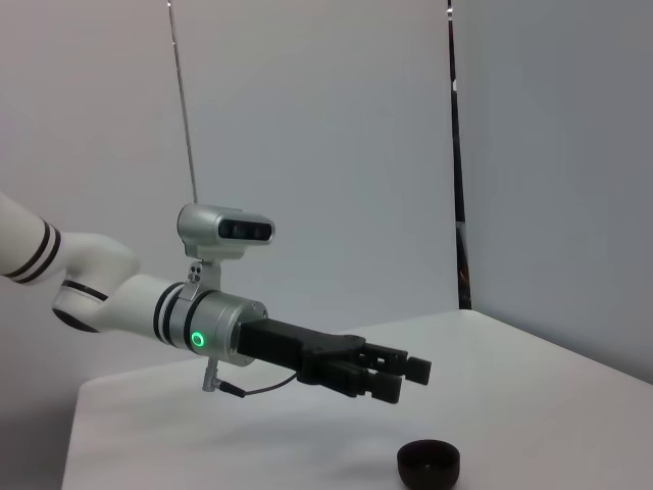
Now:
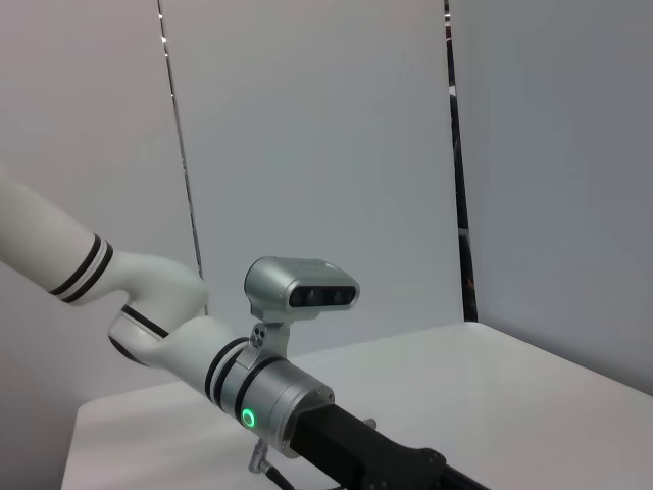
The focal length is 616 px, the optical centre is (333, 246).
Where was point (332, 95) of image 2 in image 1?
[335, 86]
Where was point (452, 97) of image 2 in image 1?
[453, 92]
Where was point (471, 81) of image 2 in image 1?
[473, 79]
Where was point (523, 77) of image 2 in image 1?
[523, 73]
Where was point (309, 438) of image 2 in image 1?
moved
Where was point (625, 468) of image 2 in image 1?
[614, 450]
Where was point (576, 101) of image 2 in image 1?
[575, 98]
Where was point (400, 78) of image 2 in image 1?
[402, 71]
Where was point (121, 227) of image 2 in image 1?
[126, 209]
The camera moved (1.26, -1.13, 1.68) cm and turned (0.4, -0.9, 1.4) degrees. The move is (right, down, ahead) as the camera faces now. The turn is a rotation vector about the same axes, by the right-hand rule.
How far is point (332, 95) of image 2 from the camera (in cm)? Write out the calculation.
In image 1: (335, 86)
Lens distortion: small
Without the rotation = (335, 86) rotated by (-0.4, 0.9, -1.4) degrees = (341, 90)
Shift in x = 341 - 332 = 9 px, too small to triangulate
Depth by eye ≈ 86.2 cm
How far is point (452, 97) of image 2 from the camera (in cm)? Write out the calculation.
In image 1: (453, 92)
Lens distortion: small
Without the rotation = (453, 92) rotated by (-0.4, 0.9, -1.4) degrees = (459, 93)
Shift in x = 459 - 452 = 7 px, too small to triangulate
Depth by eye ≈ 93.3 cm
